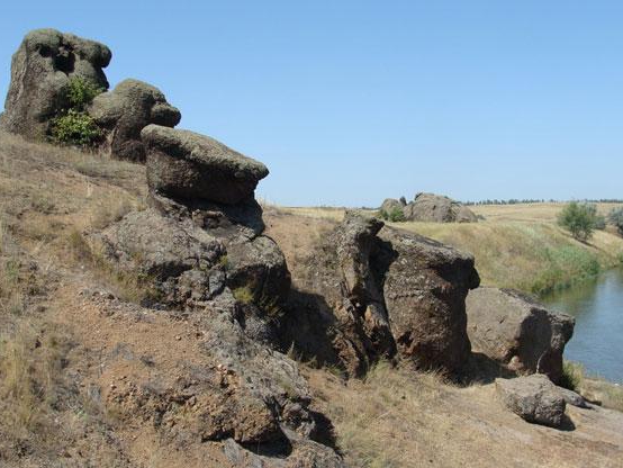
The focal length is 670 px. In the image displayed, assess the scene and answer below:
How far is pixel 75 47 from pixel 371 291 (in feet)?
39.5

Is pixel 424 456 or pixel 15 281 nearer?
pixel 15 281

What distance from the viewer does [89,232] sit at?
939 centimetres

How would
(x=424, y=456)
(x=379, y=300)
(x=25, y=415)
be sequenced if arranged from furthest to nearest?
(x=379, y=300)
(x=424, y=456)
(x=25, y=415)

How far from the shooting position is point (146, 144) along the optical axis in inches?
439

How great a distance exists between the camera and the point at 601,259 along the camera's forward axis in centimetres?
5617

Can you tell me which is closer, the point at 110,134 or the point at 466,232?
the point at 110,134

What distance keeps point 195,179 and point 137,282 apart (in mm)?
2720

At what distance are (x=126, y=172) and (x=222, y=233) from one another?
4723mm

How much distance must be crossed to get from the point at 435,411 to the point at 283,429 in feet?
15.7

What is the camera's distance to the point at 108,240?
30.3 ft

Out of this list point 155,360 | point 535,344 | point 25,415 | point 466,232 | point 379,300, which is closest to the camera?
point 25,415

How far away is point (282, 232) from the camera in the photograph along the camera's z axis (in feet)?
45.3

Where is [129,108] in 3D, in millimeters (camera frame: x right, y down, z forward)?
(-4689, -3237, 17232)

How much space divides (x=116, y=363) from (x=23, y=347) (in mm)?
876

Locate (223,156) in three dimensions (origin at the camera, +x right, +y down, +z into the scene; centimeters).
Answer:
(-143, -125, 1081)

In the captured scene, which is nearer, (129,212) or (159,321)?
(159,321)

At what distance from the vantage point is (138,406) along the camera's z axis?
6227mm

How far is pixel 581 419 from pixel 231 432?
879 centimetres

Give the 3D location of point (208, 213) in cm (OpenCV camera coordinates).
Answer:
(-170, -34, 1100)

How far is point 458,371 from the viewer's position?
13.7 meters

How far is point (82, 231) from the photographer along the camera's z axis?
30.8 feet

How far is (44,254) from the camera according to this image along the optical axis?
8.38m
